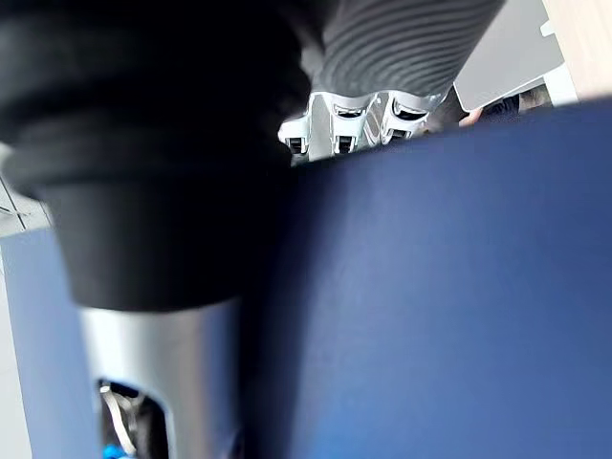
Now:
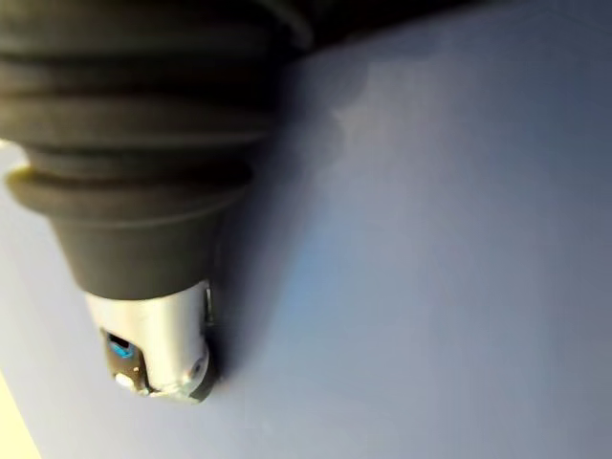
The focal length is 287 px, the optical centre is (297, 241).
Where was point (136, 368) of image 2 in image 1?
moved
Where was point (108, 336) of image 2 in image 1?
on the gripper
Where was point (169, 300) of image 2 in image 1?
on the gripper
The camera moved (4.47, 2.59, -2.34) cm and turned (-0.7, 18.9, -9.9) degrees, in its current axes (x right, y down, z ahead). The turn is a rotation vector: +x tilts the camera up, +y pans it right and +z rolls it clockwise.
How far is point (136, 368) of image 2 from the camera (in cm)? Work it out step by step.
In image 1: it moved, so can't triangulate
Estimated depth ≈ 8.9 cm
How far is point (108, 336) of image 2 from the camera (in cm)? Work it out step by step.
In image 1: it moves with the camera, so can't triangulate
Estimated depth ≈ 8.6 cm
